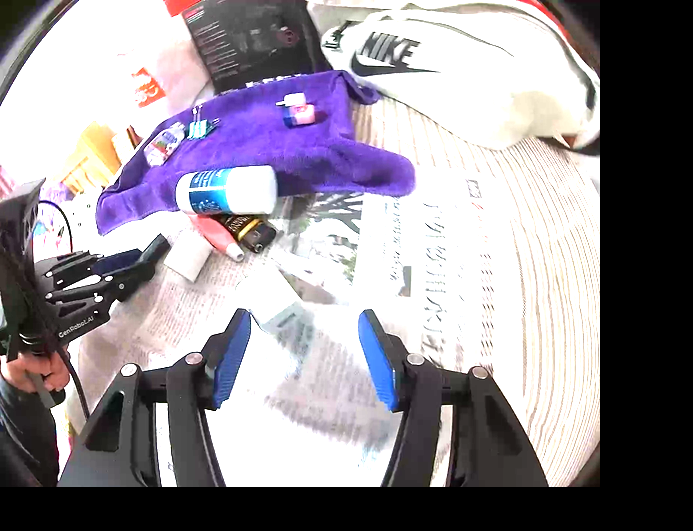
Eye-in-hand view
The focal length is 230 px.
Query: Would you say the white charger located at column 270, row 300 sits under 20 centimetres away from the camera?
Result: Yes
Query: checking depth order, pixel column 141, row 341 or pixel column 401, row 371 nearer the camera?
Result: pixel column 401, row 371
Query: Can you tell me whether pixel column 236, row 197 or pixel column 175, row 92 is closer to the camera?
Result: pixel column 236, row 197
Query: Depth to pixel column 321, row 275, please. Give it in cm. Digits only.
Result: 14.5
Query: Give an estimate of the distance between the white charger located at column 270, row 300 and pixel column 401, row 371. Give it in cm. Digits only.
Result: 7.4
